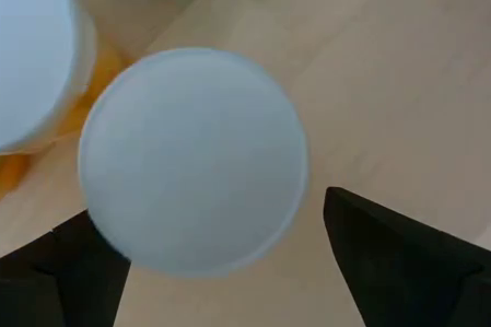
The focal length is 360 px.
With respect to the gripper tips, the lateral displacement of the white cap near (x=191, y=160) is 0.011 meters to the left.
